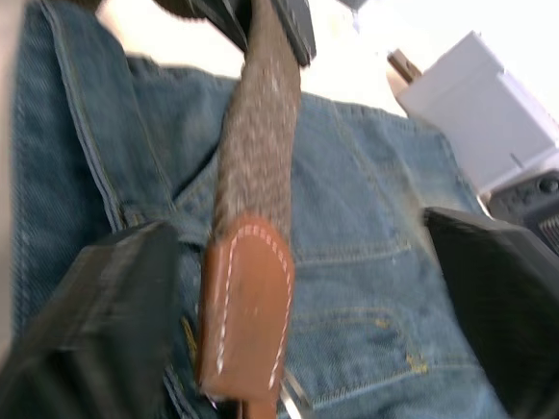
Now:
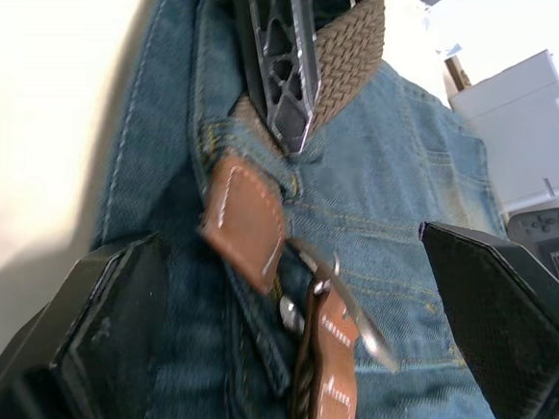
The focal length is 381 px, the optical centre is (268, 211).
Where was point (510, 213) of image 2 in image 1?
[491, 192]
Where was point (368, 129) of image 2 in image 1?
[297, 164]
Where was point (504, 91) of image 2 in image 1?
[448, 81]
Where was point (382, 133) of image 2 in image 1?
[315, 162]
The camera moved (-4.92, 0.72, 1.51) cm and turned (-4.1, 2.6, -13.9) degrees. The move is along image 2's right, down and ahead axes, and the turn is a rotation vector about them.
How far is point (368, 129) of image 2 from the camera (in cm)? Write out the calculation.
Match in image 1: (297, 164)
Lens distortion: small
With the camera's turn undone = (297, 164) rotated by (4.1, -2.6, 13.9) degrees = (294, 143)
Disparity in x = 294 − 368 = -74 px
Pixels from centre = 294 − 268 = 26 px
Depth = (focal length × move right − pixels from centre × move ahead) ÷ disparity = (381 × (-4.92) − 26 × 1.51) ÷ (-74) = (-1874.52 − 39.26) ÷ (-74) = -1913.78 ÷ (-74) = 25.9 cm
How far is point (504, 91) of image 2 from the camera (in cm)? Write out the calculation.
Match in image 1: (448, 81)
Lens distortion: small
With the camera's turn undone = (448, 81) rotated by (4.1, -2.6, 13.9) degrees = (460, 99)
Disparity in x = 460 − 504 = -44 px
Pixels from centre = 460 − 268 = 192 px
Depth = (focal length × move right − pixels from centre × move ahead) ÷ disparity = (381 × (-4.92) − 192 × 1.51) ÷ (-44) = (-1874.52 − 289.92) ÷ (-44) = -2164.44 ÷ (-44) = 49.2 cm
